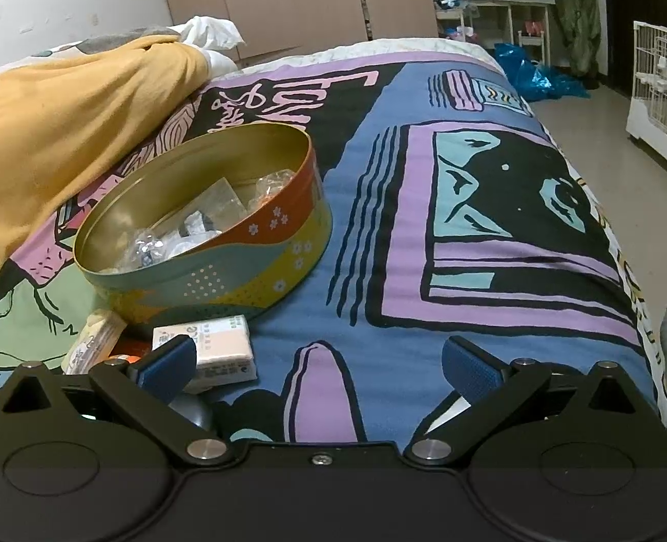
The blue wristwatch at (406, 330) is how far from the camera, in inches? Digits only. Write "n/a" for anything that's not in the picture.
n/a
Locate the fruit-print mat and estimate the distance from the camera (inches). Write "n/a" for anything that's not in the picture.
n/a
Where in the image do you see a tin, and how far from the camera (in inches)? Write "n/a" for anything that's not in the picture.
(222, 277), 11.2 inches
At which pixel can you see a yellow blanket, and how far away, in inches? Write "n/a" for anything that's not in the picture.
(17, 154), 18.4 inches
